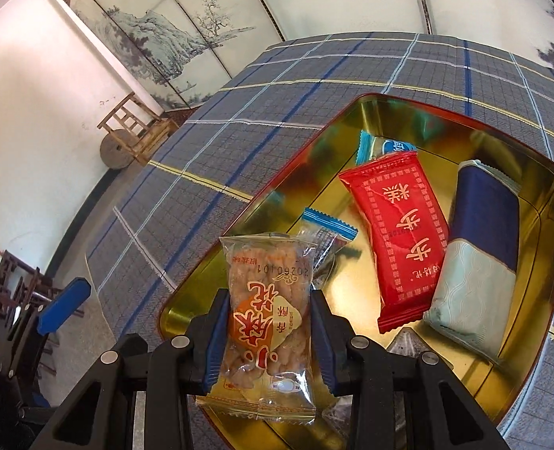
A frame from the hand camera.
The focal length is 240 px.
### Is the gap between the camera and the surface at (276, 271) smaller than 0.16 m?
Yes

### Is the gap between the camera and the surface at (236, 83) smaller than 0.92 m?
Yes

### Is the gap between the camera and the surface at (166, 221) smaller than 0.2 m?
No

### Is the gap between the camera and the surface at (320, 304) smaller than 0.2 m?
Yes

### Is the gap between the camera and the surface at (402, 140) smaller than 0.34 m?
Yes

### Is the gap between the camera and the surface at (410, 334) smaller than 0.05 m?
No

